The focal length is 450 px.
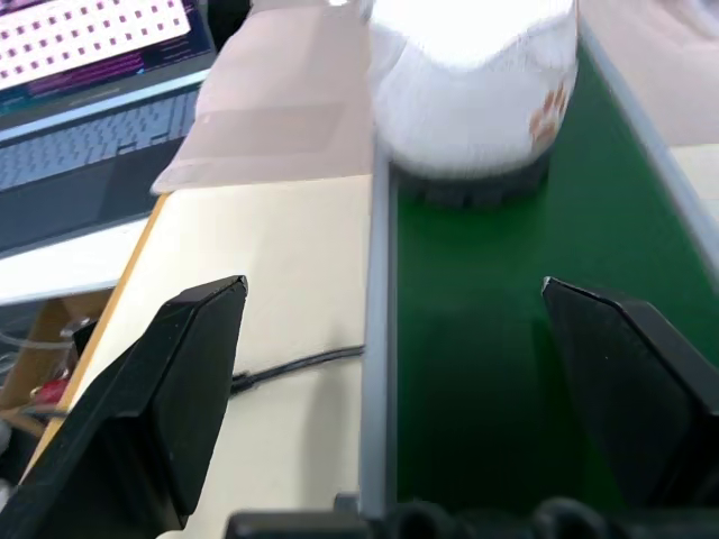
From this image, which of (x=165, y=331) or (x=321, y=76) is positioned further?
(x=321, y=76)

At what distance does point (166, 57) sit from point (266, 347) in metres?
0.461

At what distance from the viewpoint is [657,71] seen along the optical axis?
0.270 metres

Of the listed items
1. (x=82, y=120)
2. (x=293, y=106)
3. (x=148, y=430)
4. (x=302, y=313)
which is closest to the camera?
(x=148, y=430)

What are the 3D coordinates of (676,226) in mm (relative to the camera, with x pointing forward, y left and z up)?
(122, -89, 13)

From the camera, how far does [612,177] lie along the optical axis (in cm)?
12.5

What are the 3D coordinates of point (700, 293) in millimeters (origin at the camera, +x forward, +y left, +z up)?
(123, -96, -6)

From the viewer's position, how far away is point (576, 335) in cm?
9.2

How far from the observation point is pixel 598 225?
117 mm

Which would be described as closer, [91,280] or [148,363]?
[148,363]

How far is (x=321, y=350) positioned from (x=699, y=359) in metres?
0.143

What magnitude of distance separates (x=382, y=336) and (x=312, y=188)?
0.146 meters

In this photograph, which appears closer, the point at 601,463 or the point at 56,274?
the point at 601,463

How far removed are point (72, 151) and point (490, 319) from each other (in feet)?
1.693

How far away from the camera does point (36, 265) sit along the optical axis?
38.5cm

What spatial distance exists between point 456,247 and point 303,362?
0.096 m

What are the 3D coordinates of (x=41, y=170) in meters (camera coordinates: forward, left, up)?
(0.459, 0.332, 0.107)

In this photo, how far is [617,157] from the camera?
12.9 centimetres

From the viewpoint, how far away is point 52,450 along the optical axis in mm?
56

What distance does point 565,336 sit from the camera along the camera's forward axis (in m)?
0.095

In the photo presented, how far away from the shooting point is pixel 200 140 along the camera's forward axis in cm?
29.7

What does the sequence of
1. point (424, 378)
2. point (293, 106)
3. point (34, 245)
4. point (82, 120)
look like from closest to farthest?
point (424, 378) < point (293, 106) < point (34, 245) < point (82, 120)

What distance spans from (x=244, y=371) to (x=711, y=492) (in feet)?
0.539
